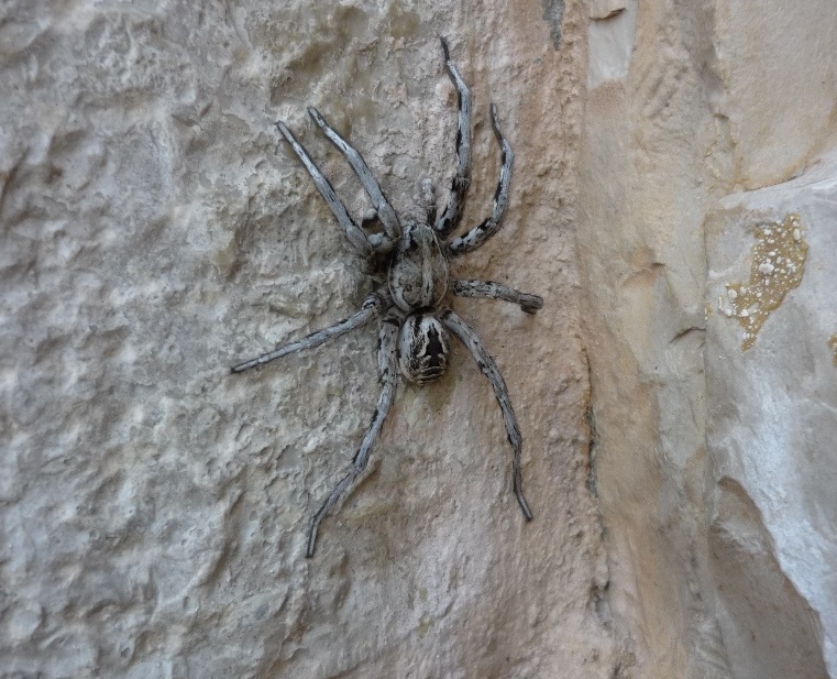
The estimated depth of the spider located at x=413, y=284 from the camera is 16 cm.
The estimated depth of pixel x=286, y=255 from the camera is 15 cm.
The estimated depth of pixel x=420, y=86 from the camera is 16 cm.
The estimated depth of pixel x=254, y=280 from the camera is 15 cm.
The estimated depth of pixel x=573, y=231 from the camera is 18 cm.
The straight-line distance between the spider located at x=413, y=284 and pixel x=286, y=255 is 2 cm.
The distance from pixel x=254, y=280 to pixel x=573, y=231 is 6 cm.
